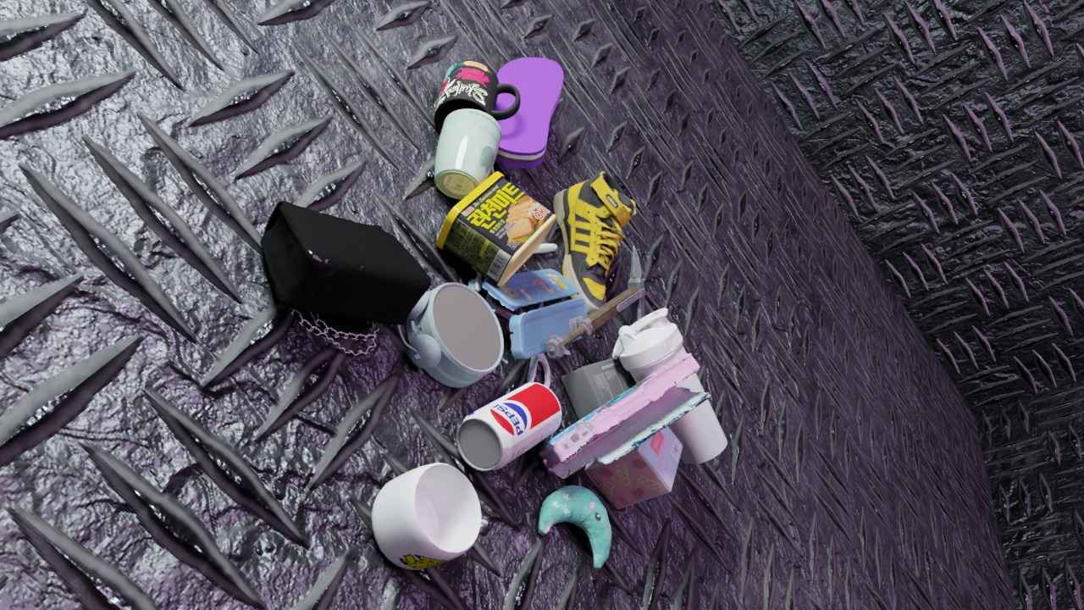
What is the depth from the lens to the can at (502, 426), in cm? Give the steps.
Opposite edges: (461, 457), (555, 394)
Actual span across the view ~ 13.2 cm
Span in the image = sqrt((555 - 461)**2 + (457 - 394)**2) = 113 px
Focal length ~ 780 px
Depth = focal length * actual span / span in the image = 780 * 13.2 / 113 = 91.1 cm
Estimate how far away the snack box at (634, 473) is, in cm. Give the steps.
Opposite edges: (597, 488), (682, 445)
Actual span across the view ~ 12.9 cm
Span in the image = sqrt((682 - 597)**2 + (488 - 445)**2) = 95 px
Depth = focal length * actual span / span in the image = 780 * 12.9 / 95 = 105.9 cm
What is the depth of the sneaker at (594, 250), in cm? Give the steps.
Opposite edges: (583, 180), (602, 304)
Actual span across the view ~ 19.7 cm
Span in the image = sqrt((602 - 583)**2 + (304 - 180)**2) = 125 px
Depth = focal length * actual span / span in the image = 780 * 19.7 / 125 = 122.9 cm
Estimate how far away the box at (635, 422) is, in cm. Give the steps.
Opposite edges: (544, 465), (698, 367)
Actual span across the view ~ 23.2 cm
Span in the image = sqrt((698 - 544)**2 + (465 - 367)**2) = 183 px
Depth = focal length * actual span / span in the image = 780 * 23.2 / 183 = 98.9 cm
